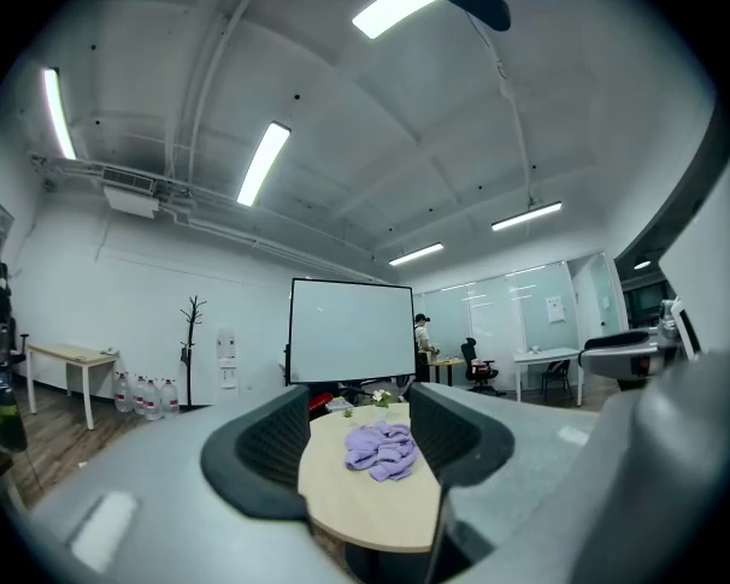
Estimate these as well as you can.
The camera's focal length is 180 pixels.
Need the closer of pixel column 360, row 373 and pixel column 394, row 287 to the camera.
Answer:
pixel column 360, row 373
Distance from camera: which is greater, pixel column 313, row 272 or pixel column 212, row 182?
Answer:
pixel column 313, row 272
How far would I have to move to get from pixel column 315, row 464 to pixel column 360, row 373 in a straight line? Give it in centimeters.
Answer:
106
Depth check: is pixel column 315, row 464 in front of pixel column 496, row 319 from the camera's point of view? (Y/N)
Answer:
Y
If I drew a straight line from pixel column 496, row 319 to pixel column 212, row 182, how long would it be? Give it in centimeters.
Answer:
574
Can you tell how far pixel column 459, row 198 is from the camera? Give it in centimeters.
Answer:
313
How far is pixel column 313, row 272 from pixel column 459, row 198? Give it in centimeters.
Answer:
338
